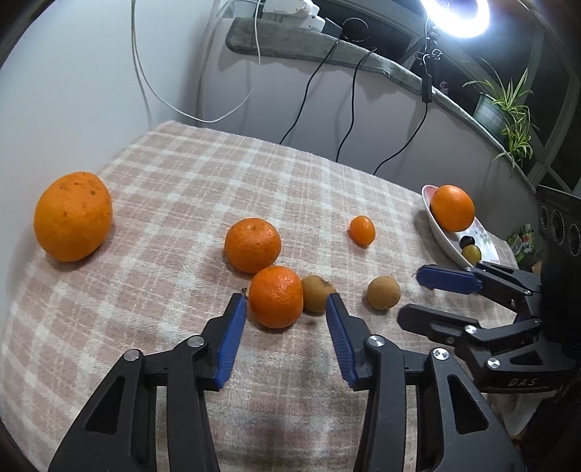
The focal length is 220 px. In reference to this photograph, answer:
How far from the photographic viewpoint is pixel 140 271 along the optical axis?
130mm

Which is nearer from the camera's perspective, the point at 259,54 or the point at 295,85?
the point at 259,54

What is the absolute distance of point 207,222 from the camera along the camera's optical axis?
0.578ft

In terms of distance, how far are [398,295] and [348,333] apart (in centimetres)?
9.6

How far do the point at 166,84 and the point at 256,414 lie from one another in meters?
0.420

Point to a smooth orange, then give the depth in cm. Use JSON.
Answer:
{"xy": [452, 208], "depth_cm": 23.6}

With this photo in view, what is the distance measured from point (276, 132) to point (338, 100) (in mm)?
156

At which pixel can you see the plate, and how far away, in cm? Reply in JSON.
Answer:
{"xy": [441, 232], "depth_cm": 21.0}

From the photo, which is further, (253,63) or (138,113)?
(253,63)

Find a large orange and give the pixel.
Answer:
(73, 216)

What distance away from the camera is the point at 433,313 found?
0.344 feet

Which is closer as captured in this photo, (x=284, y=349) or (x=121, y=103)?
(x=284, y=349)

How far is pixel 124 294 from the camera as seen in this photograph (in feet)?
0.376

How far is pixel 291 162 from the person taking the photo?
0.881 ft

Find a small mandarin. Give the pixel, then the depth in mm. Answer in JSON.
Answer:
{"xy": [362, 230], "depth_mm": 199}

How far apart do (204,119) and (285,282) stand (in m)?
0.468

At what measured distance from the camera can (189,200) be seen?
0.185m

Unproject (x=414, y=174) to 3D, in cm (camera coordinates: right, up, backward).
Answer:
(33.2, 17.2, -48.9)

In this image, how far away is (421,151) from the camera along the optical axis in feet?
1.440

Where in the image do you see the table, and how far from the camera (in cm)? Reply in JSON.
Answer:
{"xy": [182, 174], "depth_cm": 20.5}

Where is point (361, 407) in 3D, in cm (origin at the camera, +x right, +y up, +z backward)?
(4.8, -10.7, -10.8)

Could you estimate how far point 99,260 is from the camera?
0.401ft

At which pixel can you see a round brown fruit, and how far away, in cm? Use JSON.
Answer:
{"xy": [383, 292], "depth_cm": 15.1}
